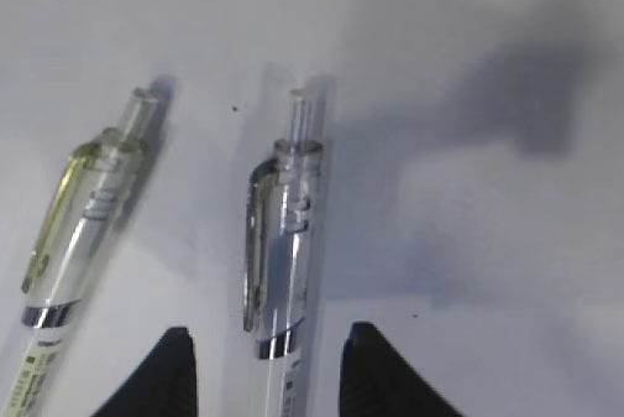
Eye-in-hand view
1. What vertical jog, in the end effector's frame, puts the fingertips in line with the grey pen at (282, 350) (inches)?
0.6 in down.
2. Tool tip moves 0.3 in along its heading. Still short of the grey pen at (282, 350) afterwards?
Yes.
3. Am I, at my fingertips, closer than 3 in to the yellowish pen at (58, 300)?
Yes.
